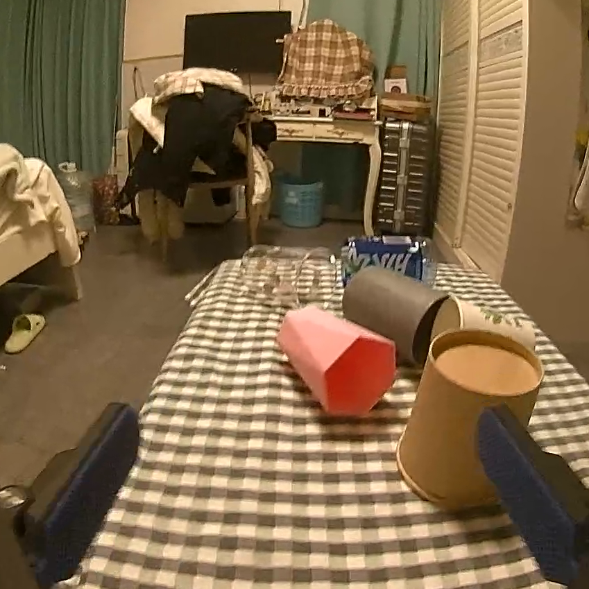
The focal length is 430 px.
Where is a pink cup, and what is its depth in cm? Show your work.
Location: (336, 358)
Opposite edges: (315, 399), (351, 322)
Size in pixels = √((351 − 315)² + (399 − 322)²) = 85 px
Actual size ≈ 6.2 cm
Depth = focal length × actual size / size in pixels = 430 × 6.2 / 85 = 31.4 cm
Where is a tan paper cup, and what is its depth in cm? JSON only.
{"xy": [465, 424], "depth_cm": 21.7}
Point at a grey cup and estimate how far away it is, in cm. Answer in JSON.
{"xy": [392, 309], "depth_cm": 37.4}
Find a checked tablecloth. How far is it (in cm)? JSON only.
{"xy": [296, 548], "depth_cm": 20.6}
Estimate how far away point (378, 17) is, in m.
2.383
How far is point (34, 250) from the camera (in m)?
1.307
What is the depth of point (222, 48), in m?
2.531
